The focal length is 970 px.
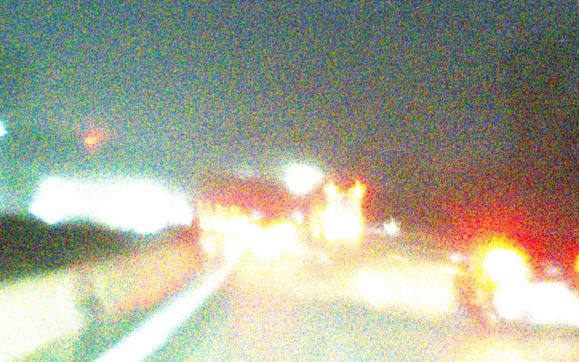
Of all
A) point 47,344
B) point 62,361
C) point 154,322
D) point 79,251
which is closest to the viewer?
point 62,361

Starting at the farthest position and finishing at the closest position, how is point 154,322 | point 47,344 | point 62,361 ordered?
point 154,322 > point 47,344 > point 62,361

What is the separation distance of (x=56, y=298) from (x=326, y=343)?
3622 millimetres

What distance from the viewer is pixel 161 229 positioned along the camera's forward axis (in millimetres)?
30690

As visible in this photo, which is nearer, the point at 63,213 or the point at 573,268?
the point at 573,268

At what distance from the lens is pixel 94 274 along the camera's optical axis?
1601 cm

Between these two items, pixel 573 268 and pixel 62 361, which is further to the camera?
pixel 573 268

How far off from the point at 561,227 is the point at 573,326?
1226 mm

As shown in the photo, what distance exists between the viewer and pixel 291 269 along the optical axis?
35.6 m

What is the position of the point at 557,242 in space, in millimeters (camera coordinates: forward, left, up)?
(12310, -3431, -752)

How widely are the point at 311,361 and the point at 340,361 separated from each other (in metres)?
0.37

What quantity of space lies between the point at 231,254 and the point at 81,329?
21761 millimetres

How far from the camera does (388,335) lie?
41.9 ft

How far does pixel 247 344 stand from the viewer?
39.4 ft

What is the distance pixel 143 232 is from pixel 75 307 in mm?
16940

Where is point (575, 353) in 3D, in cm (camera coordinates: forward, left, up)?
(1179, -352, -202)

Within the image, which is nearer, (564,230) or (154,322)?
(564,230)

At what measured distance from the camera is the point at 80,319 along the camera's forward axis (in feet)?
44.1

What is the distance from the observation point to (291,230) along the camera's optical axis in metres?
35.6

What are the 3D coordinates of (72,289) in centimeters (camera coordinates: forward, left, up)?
(1356, 302, -144)

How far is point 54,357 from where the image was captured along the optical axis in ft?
35.5

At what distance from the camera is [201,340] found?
1201cm

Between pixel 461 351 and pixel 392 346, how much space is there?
1011 mm
